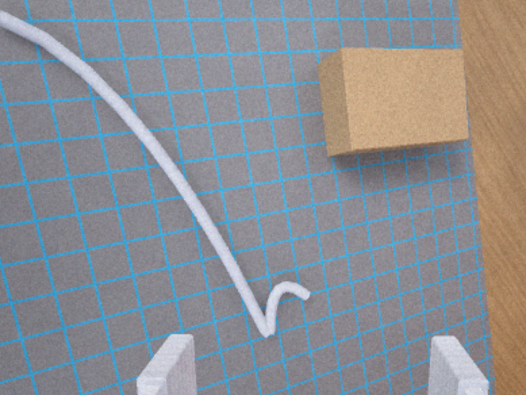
Estimate the distance between the fingertips and the box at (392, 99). [inches] Reply in plain English. -> My estimate: 7.8 inches.
From what the wrist cam shows, up or down to be dead-on the point at (368, 196)? Reply in plain English. -> It's up.
Do we move right or left to line up with the point at (219, 338)? Reply in plain English. -> Should be left.
If we only count the gripper's forward direction, how far is the point at (368, 196) from the fingertips? [inches] Reply in plain English. -> That'd be 7.7 inches.
How far should you strafe to line up with the point at (368, 196)? [inches] Reply in plain English. -> 1.5 inches to the right, more or less.
